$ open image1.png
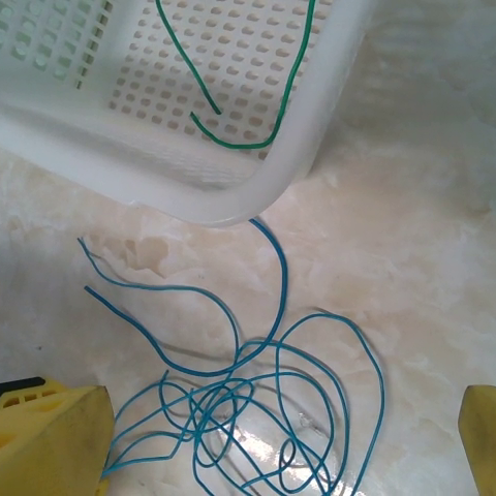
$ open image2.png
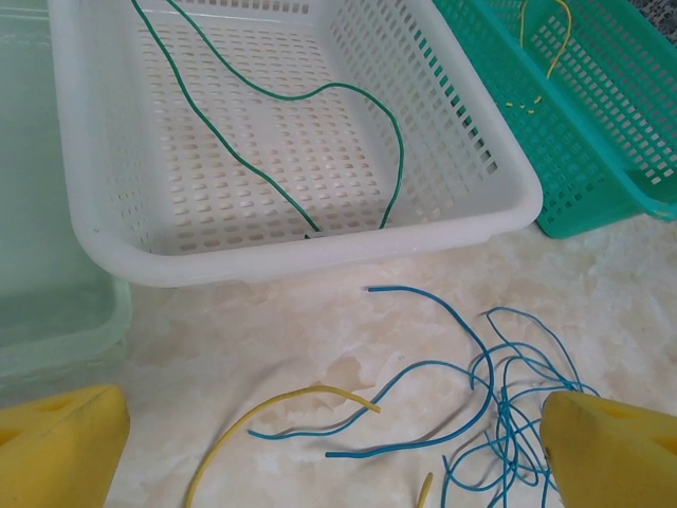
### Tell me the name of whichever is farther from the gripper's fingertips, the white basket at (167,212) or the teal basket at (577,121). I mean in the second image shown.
the teal basket

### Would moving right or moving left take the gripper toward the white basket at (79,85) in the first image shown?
left

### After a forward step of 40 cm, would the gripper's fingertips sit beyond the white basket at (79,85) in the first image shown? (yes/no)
yes

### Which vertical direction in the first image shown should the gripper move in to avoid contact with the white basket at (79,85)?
down

